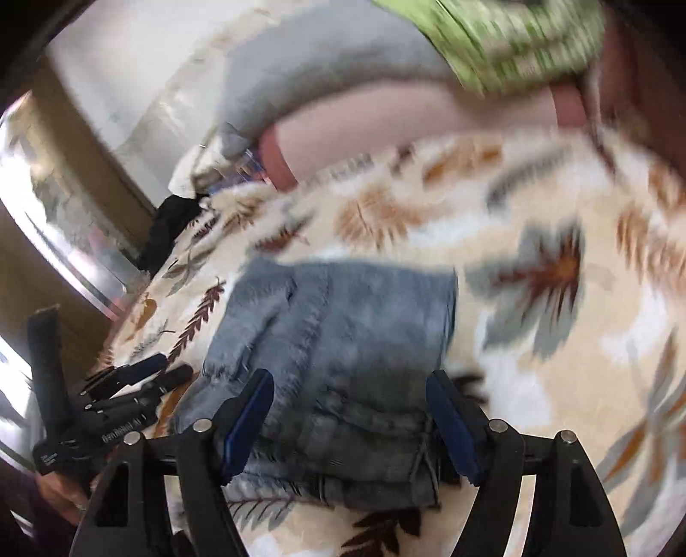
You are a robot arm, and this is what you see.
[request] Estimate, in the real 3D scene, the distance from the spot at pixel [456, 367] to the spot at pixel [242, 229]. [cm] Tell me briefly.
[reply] Somewhere around 41.3 cm.
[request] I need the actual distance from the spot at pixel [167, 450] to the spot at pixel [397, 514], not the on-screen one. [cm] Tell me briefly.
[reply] It's about 11.7 cm.
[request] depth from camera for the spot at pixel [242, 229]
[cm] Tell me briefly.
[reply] 43.2 cm from the camera.
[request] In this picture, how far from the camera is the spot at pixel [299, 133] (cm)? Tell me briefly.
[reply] Around 55.6 cm.
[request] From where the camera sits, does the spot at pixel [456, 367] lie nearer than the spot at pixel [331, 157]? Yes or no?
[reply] Yes.
